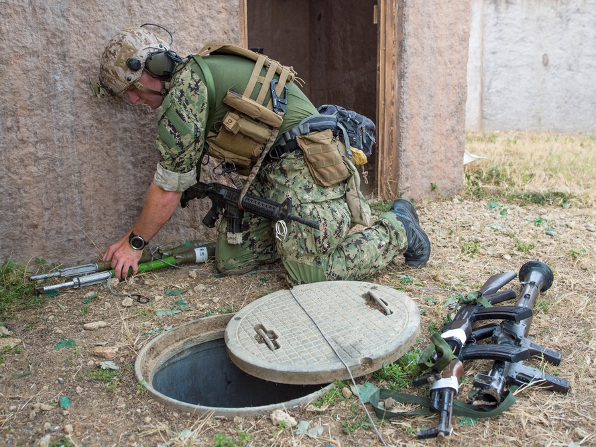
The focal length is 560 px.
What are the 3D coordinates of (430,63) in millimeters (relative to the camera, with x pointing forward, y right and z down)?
(4870, 1145, -1390)

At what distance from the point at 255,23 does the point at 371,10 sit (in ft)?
5.42

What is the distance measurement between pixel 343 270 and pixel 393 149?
203 cm

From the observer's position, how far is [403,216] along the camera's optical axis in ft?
11.6

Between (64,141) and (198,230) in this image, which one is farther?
(198,230)

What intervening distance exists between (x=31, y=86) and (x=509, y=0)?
944cm

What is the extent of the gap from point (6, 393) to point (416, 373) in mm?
1651

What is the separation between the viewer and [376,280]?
10.9ft

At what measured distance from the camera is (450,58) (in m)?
4.98

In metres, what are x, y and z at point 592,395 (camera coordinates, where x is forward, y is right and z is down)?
(2.18, 1.14, 0.67)

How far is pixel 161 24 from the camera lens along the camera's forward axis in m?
3.43

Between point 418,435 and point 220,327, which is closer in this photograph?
point 418,435

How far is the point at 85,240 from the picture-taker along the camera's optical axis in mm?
3402

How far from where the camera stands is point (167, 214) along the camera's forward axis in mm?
3122

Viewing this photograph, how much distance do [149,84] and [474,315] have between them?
2066 millimetres

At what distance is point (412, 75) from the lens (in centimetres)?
478

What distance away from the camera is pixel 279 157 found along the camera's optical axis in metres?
3.19

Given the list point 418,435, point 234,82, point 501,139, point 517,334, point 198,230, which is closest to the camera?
point 418,435

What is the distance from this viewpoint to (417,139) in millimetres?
4954

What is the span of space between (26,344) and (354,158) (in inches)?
78.4

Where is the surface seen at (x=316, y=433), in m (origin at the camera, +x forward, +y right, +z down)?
(1.97, 0.06, 0.74)

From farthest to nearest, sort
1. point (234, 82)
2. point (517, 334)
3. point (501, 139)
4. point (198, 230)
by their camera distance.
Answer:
point (501, 139) → point (198, 230) → point (234, 82) → point (517, 334)

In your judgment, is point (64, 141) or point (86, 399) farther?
point (64, 141)
